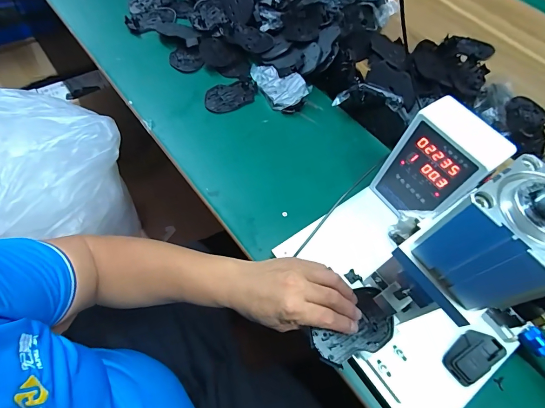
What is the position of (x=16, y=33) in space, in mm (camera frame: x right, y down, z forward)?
(-922, -616, 1150)

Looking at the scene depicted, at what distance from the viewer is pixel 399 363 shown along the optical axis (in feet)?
1.405

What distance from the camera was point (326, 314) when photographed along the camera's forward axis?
38.1 centimetres

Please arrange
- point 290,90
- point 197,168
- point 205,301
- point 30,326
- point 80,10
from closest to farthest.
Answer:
point 30,326, point 205,301, point 197,168, point 290,90, point 80,10

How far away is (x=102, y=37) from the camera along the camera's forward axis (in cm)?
72.1

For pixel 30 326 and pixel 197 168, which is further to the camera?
pixel 197 168

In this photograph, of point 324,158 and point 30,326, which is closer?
point 30,326

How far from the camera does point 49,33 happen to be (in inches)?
41.79

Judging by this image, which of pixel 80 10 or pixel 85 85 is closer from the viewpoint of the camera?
pixel 80 10

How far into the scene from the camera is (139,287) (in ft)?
1.377

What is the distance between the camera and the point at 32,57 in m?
1.175

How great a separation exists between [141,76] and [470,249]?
70.5cm

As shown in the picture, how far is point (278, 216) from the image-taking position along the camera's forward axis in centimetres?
55.3

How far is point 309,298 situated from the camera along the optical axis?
1.246 ft

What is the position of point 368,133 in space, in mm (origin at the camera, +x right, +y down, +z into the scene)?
(186, -136, 647)

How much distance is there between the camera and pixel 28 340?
0.871ft

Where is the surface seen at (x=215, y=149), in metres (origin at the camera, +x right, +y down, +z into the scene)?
(-0.108, -0.102, 0.616)

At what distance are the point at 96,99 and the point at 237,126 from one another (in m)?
0.792

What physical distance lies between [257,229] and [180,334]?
0.724ft

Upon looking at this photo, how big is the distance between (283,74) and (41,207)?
595 millimetres

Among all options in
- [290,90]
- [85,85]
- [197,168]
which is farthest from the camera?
[85,85]

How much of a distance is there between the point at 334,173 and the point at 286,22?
1.288 feet

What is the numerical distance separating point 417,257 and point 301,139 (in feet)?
1.405
